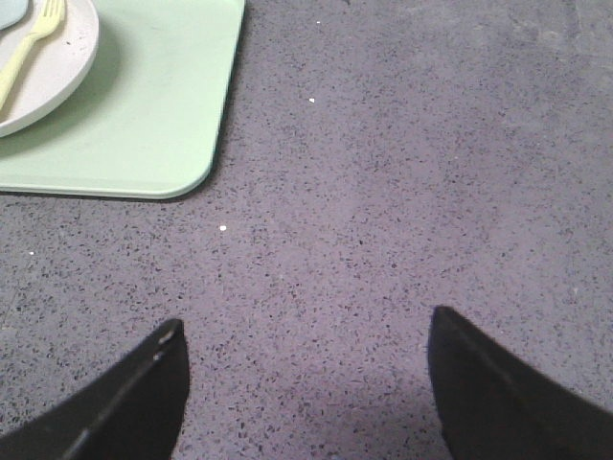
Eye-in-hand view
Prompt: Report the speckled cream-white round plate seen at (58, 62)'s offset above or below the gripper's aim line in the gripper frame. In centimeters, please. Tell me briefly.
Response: You need 5.3 centimeters up.

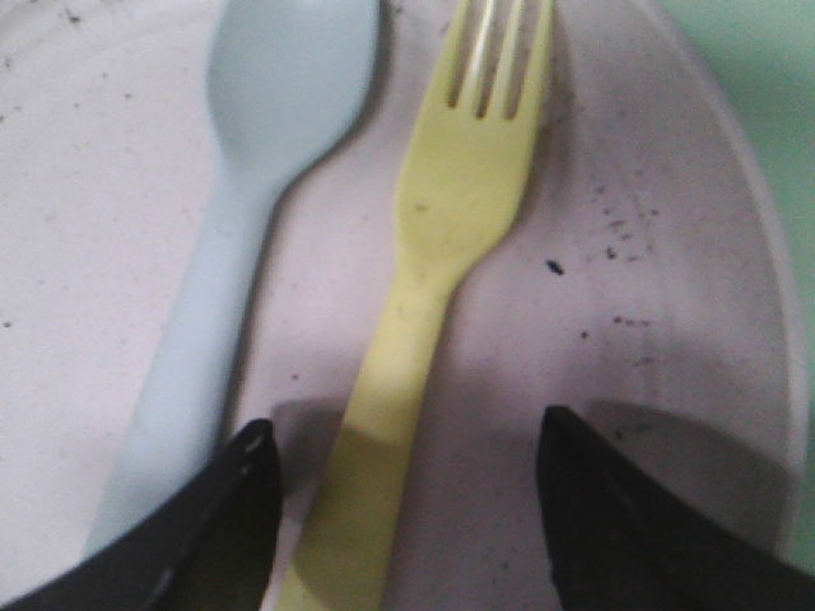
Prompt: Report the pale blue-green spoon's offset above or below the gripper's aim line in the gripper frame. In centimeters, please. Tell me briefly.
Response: You need 7.0 centimeters up.

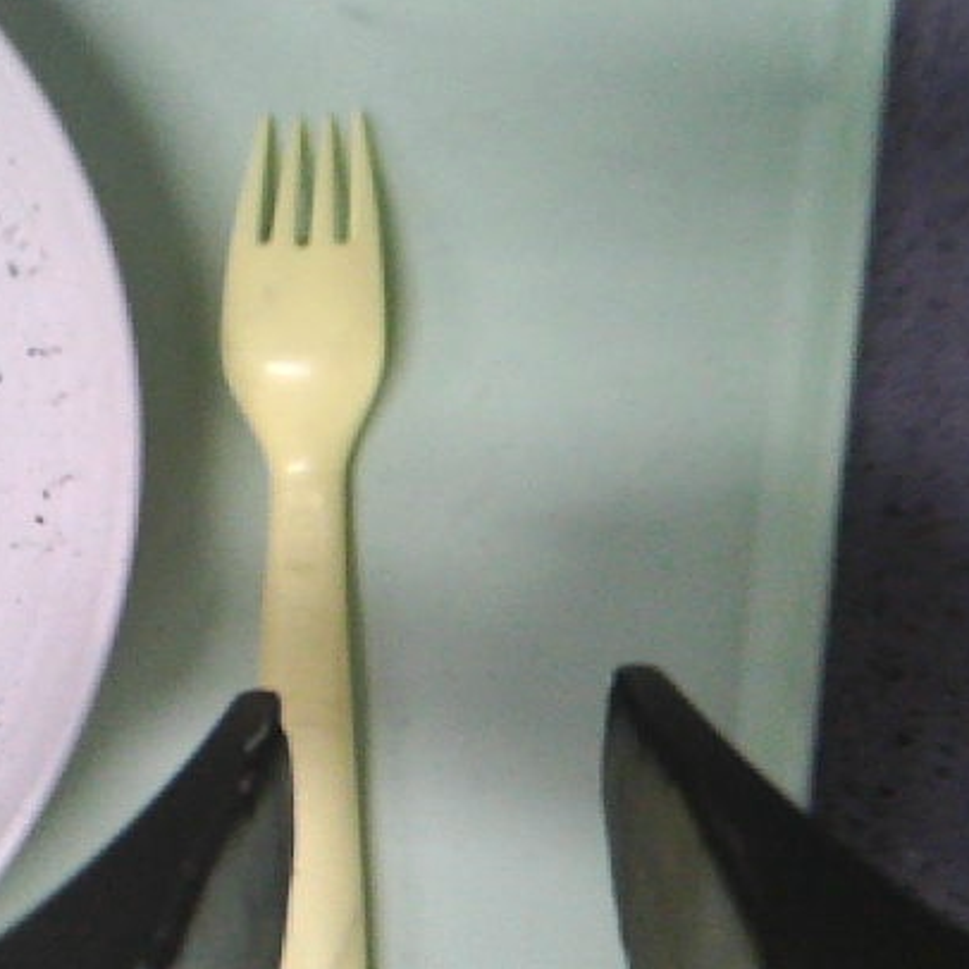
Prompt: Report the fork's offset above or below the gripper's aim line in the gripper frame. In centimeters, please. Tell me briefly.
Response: You need 2.7 centimeters up.

